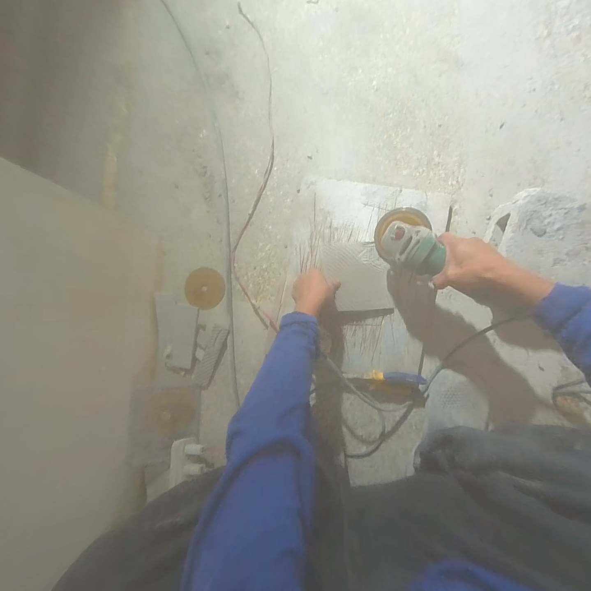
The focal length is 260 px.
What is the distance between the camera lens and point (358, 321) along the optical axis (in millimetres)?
563

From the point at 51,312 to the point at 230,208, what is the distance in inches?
16.83

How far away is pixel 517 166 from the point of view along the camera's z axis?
57.7 centimetres

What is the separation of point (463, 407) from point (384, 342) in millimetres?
183

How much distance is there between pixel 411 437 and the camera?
549 millimetres

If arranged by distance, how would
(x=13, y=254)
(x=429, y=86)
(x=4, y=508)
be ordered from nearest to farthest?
(x=13, y=254) → (x=4, y=508) → (x=429, y=86)

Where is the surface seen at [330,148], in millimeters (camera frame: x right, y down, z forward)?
(85, -359, 632)

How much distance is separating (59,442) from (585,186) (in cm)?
108.5

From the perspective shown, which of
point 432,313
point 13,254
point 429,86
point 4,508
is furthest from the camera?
point 429,86

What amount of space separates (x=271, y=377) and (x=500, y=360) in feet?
1.674

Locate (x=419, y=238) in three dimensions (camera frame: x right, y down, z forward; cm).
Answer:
(20.7, -9.4, 43.0)

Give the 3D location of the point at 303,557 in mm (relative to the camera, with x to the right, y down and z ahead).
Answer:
(6, 214, 210)

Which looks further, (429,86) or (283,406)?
(429,86)

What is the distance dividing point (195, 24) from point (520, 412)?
4.144ft

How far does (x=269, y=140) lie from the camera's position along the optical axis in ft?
2.146

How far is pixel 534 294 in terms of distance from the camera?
0.325 meters

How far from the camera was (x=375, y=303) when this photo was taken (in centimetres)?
55.9

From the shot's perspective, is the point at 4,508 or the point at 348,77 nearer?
the point at 4,508

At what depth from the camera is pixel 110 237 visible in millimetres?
489

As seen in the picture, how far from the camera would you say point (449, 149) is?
23.41 inches

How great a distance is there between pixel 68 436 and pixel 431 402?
634 mm

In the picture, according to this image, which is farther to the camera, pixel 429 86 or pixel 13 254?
pixel 429 86

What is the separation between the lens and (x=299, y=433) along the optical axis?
29.8 cm
